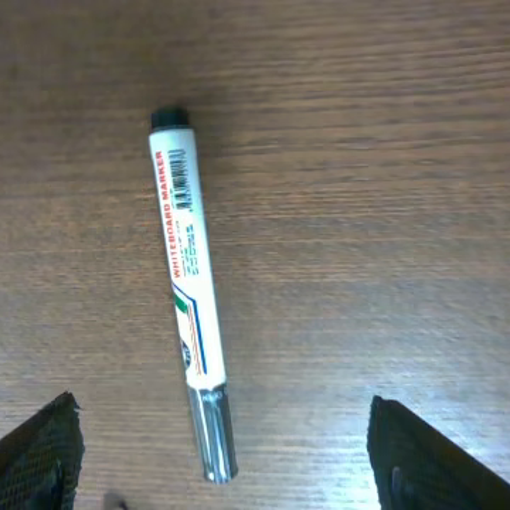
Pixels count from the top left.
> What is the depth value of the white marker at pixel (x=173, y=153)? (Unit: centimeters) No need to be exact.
16 centimeters
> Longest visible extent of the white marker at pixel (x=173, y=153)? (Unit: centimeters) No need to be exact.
14 centimeters
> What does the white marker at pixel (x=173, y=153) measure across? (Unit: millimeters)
14 millimeters
